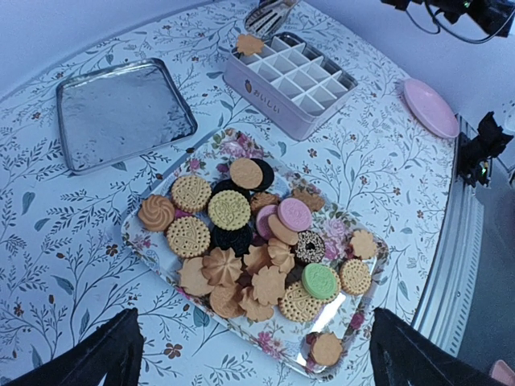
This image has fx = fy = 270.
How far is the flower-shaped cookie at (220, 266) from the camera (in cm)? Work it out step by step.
Physical size ≈ 3.8 cm
Opposite edges: (204, 266), (241, 268)
Size in the image = √((241 - 204)² + (268 - 266)²) = 37 px
Distance from the camera = focal length × physical size / size in the image = 270 × 3.8 / 37 = 27.7 cm
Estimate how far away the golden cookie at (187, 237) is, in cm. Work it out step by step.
Physical size ≈ 4.7 cm
Opposite edges: (166, 237), (209, 237)
Size in the image = 209 - 166 = 43 px
Distance from the camera = focal length × physical size / size in the image = 270 × 4.7 / 43 = 29.5 cm
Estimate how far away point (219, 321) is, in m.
0.253
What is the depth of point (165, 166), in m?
0.335
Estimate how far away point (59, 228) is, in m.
0.259
